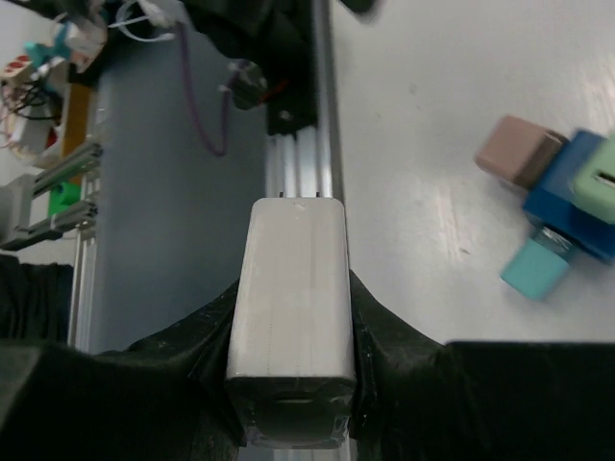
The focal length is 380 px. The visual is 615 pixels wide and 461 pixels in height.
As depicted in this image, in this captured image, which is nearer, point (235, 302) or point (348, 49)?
point (235, 302)

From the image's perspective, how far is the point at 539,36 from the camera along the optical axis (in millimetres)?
305

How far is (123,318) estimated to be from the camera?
1.915 feet

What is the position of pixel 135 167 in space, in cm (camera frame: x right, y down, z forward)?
(-30.6, -10.4, 64.1)

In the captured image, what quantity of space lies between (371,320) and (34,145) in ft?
4.221

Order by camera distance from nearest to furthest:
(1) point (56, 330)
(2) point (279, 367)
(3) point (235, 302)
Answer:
(2) point (279, 367), (3) point (235, 302), (1) point (56, 330)

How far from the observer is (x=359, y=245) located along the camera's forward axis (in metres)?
0.368

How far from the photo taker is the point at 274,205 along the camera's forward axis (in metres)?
0.114

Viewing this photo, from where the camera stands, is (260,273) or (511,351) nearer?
(511,351)

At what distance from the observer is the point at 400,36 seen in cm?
38.2

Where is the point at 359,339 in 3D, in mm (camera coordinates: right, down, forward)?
(10, 26, 89)

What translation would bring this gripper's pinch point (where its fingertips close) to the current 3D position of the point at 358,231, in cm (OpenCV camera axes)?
(4.8, -1.5, 22.2)

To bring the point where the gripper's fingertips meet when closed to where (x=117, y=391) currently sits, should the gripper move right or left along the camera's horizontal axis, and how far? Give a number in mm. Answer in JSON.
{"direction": "left", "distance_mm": 19}

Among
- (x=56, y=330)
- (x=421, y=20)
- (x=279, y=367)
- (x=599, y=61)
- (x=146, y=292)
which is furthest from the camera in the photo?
(x=56, y=330)

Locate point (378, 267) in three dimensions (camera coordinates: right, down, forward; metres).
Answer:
(0.059, 0.036, 0.353)

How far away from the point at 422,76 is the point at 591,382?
1.225 feet

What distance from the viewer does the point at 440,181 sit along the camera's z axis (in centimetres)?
33.2

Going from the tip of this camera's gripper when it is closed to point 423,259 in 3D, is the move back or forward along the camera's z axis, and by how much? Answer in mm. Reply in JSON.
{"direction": "forward", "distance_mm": 180}

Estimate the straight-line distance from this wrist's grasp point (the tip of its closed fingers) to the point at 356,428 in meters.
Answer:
0.063

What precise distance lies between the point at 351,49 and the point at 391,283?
261 mm

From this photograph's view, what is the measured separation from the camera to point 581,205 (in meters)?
0.199

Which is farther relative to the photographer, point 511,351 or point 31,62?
point 31,62

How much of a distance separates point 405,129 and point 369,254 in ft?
0.409

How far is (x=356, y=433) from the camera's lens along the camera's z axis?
0.100 meters

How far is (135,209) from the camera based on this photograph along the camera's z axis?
0.618 metres

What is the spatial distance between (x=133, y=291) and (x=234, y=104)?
0.326 meters

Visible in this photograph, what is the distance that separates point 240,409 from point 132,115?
714mm
